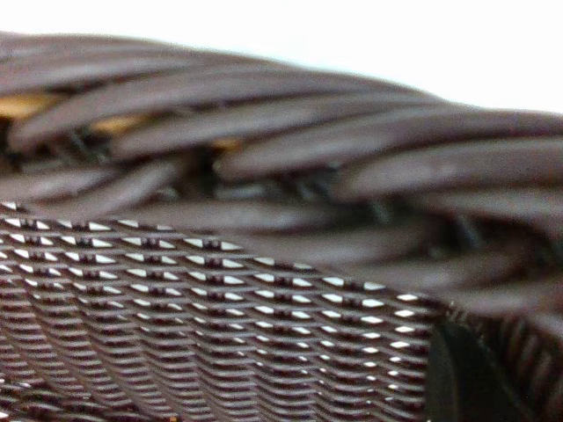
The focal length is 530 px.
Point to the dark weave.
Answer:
(264,264)

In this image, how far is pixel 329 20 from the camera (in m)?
0.20

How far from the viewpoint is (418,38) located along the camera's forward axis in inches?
7.31

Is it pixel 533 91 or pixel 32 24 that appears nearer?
pixel 533 91

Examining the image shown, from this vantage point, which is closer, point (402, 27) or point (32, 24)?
point (402, 27)

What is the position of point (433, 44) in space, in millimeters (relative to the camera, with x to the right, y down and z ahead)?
(54, -59, 185)

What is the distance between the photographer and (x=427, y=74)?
0.624ft

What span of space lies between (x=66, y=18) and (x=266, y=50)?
10.5cm

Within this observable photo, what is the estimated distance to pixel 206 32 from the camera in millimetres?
221

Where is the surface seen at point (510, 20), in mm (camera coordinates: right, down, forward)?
(75, -63, 174)

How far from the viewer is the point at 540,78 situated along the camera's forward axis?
17.7 cm

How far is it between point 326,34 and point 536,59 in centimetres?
7.1

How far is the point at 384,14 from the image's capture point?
18.7 cm

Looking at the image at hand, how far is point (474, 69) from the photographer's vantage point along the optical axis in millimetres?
184

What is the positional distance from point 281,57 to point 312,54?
0.01m

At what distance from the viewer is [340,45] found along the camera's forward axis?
198mm

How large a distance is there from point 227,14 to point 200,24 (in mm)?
14
